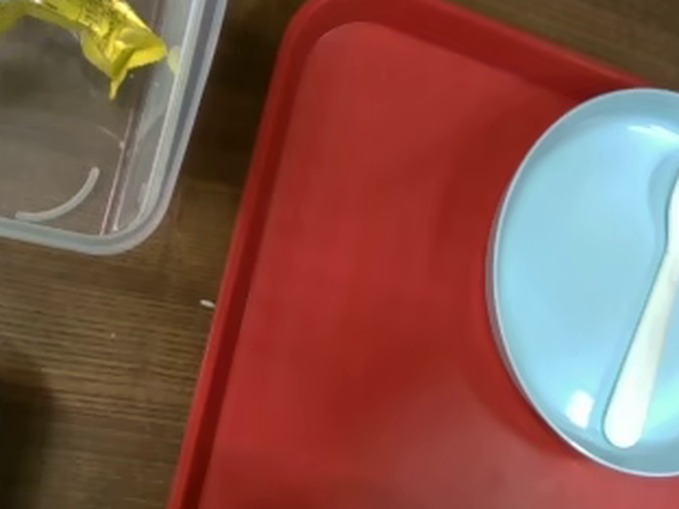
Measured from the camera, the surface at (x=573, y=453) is 353 mm away.
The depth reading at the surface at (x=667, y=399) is 372 mm.
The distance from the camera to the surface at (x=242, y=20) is 318 mm.
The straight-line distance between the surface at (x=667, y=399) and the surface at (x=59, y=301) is 298 mm.
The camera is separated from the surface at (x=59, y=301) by 275 mm.
